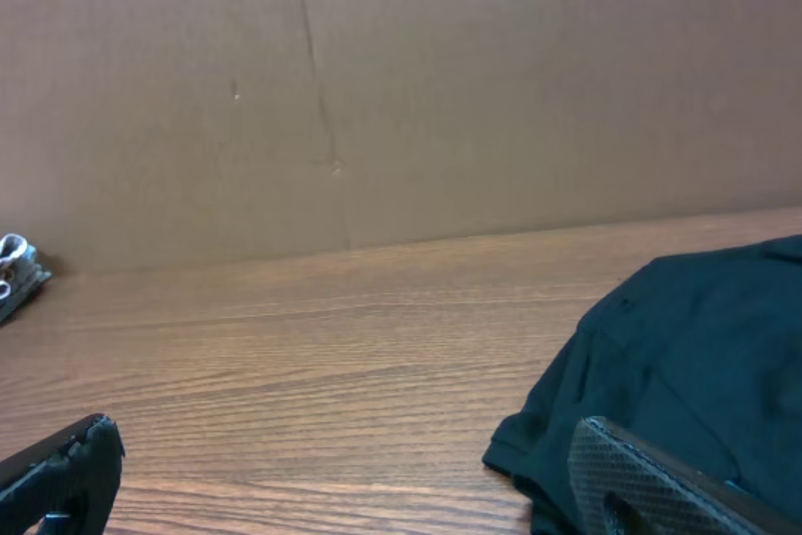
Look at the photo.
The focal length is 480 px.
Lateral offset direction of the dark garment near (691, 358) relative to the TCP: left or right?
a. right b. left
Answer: a. right
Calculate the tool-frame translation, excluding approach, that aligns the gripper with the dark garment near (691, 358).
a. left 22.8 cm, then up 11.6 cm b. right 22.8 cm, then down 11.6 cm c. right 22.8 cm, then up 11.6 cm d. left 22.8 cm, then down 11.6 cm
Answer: b. right 22.8 cm, then down 11.6 cm
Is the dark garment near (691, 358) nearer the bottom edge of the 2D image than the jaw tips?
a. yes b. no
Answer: b. no
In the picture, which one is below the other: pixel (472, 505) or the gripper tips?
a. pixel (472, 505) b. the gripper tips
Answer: a. pixel (472, 505)
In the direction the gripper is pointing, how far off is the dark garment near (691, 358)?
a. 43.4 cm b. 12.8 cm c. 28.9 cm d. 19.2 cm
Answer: d. 19.2 cm
